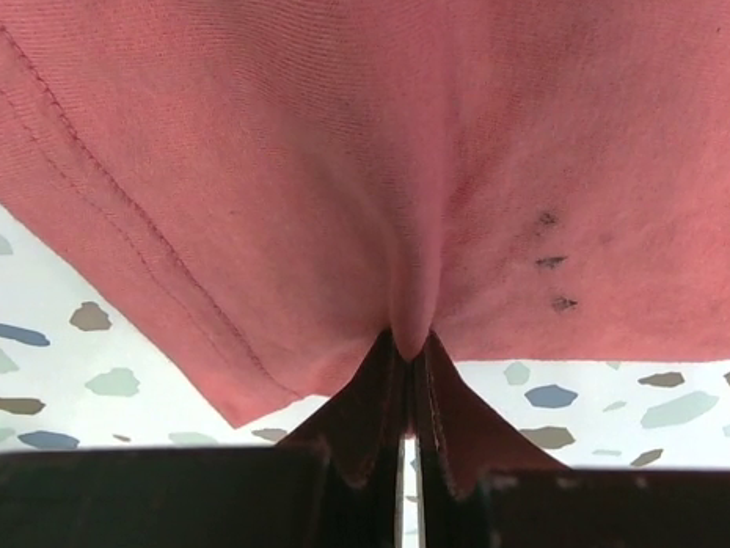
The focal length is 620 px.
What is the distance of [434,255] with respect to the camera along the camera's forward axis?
0.124 metres

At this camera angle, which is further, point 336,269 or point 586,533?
point 336,269

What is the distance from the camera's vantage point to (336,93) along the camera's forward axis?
0.324ft

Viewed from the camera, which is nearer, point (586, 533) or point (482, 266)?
point (586, 533)

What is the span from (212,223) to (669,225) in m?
0.091

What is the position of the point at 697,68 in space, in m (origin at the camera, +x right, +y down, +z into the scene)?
(0.055, -0.034, 0.096)

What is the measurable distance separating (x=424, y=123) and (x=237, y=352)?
0.076 m

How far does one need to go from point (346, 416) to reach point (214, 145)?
0.170ft

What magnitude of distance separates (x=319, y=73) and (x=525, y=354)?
0.089 meters

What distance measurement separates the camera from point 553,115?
10.3 centimetres

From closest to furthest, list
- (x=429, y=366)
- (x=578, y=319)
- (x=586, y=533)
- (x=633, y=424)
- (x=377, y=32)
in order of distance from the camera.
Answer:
(x=586, y=533) → (x=377, y=32) → (x=429, y=366) → (x=578, y=319) → (x=633, y=424)

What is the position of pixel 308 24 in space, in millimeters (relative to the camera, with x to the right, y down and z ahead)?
(-8, -36, 91)

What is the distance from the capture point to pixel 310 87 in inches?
3.88

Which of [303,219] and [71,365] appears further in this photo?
[71,365]

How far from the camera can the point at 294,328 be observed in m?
0.143

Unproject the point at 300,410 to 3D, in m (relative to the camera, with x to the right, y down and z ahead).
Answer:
(-0.018, 0.038, 0.174)

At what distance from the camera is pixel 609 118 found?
0.103 m

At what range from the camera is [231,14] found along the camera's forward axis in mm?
91

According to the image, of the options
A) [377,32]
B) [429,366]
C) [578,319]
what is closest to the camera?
[377,32]

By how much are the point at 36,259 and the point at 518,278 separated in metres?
0.099

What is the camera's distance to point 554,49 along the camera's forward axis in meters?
0.094

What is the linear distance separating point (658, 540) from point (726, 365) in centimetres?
15.7

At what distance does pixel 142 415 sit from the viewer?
0.176 m
